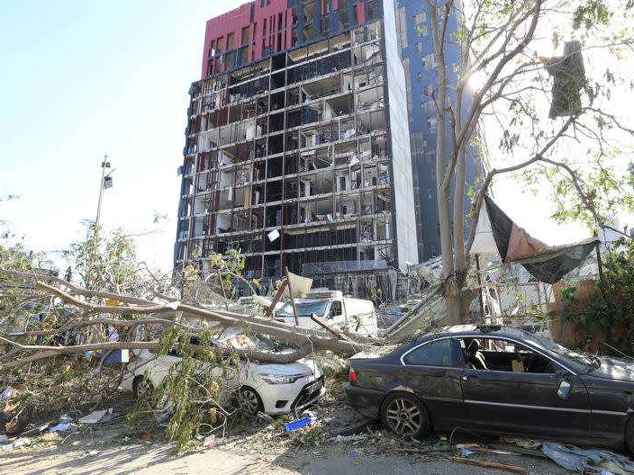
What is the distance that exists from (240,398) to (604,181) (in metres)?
8.86

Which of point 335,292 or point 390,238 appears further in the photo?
point 390,238

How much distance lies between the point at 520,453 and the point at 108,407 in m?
7.70

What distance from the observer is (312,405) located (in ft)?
23.8

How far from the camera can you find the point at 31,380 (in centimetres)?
809

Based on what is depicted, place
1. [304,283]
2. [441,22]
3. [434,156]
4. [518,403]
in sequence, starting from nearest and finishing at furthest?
[518,403] < [441,22] < [304,283] < [434,156]

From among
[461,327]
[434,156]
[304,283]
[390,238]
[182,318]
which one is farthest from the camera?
[434,156]

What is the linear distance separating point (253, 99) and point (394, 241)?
2456 centimetres

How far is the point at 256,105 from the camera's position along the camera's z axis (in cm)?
4586

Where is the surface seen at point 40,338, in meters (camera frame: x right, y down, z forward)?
(-6.38, 2.33, 9.17)

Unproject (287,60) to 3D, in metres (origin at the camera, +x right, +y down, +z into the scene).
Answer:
(-3.34, -20.20, 45.24)

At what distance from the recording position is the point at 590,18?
7.88 m

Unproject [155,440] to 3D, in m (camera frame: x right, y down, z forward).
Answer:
(-2.60, 3.27, 6.39)

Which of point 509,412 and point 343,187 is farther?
point 343,187

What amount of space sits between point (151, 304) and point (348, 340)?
4171 mm

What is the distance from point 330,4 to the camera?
44.1 meters

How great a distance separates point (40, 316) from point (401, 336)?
27.9ft

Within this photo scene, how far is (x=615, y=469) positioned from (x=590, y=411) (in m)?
0.58

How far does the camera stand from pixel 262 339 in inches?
336

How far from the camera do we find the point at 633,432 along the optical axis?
4.34 meters

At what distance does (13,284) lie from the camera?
9.06 meters

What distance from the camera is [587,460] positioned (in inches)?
173

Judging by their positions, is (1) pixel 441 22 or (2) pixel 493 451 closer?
(2) pixel 493 451
